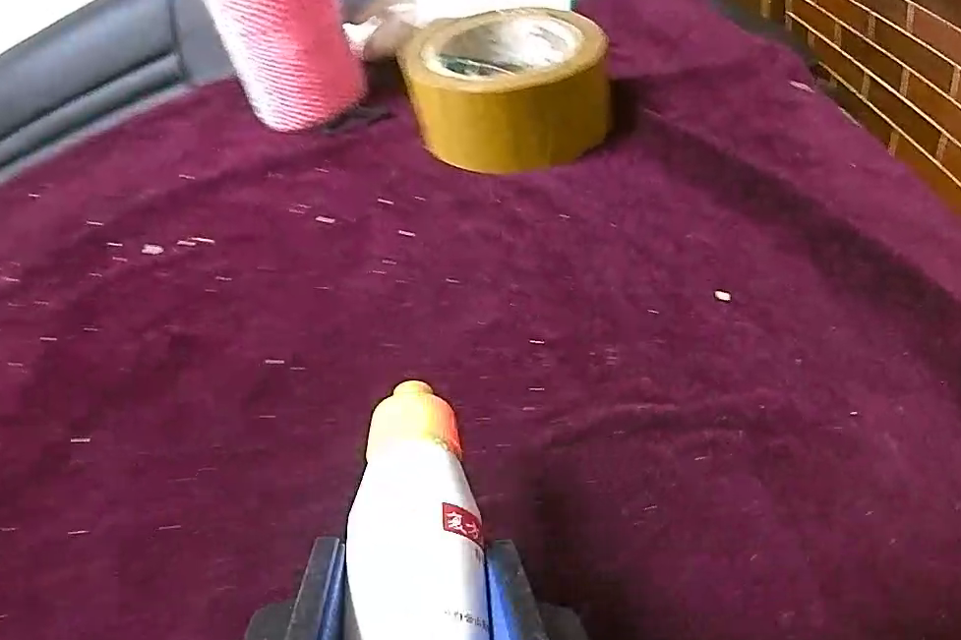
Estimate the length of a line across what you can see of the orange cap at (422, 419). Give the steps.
Real size ≈ 2.0 cm
Endpoints: (370, 419), (454, 419)
Apparent size = 454 - 370 = 84 px
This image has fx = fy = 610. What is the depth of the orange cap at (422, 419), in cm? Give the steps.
Depth = focal length * real size / apparent size = 610 * 2.0 / 84 = 14.5 cm
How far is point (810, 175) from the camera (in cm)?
22.1
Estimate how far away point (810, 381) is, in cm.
17.3
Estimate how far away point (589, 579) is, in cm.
15.7
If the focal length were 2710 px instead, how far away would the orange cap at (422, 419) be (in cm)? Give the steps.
Depth = focal length * real size / apparent size = 2710 * 2.0 / 84 = 64.5 cm
